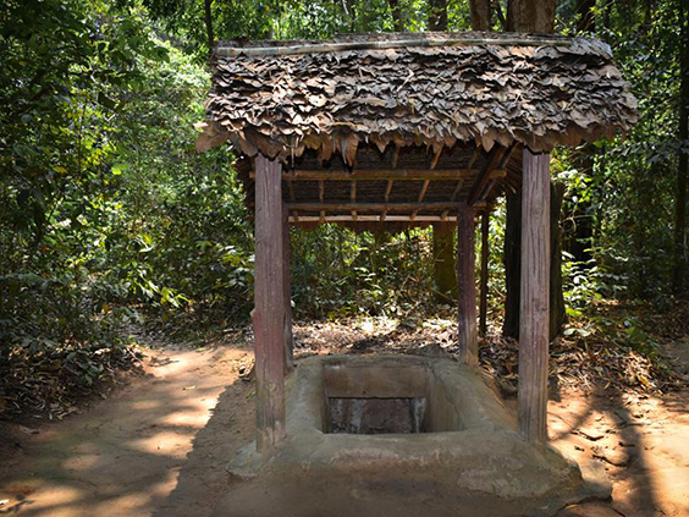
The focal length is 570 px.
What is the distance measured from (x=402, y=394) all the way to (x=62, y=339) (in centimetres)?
417

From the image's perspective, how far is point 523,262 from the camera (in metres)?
4.24

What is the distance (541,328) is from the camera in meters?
4.20

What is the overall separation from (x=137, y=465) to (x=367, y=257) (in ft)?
23.2

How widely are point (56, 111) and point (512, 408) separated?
18.8 feet

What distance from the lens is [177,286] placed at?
408 inches

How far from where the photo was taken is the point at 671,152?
31.0 feet

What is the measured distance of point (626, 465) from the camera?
15.3 ft

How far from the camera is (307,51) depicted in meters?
4.36

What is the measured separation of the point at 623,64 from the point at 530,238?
7935 mm

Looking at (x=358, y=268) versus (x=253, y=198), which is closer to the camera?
(x=253, y=198)

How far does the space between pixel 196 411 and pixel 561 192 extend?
5.26 m

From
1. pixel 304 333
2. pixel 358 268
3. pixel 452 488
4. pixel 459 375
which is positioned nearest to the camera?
pixel 452 488

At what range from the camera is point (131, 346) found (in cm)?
813

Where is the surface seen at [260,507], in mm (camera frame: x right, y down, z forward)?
(-543, 1619, 3690)

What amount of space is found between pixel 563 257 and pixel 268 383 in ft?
23.2

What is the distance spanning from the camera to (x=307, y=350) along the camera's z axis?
8.11 meters

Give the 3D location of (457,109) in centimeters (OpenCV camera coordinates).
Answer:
(79, -104, 395)

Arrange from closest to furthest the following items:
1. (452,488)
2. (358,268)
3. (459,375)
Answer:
(452,488), (459,375), (358,268)

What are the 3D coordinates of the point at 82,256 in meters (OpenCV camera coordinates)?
(-3.86, -0.04, 8.44)

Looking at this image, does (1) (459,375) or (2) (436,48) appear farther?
(1) (459,375)

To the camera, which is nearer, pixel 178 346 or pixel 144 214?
pixel 178 346

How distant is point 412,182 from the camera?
5978 mm
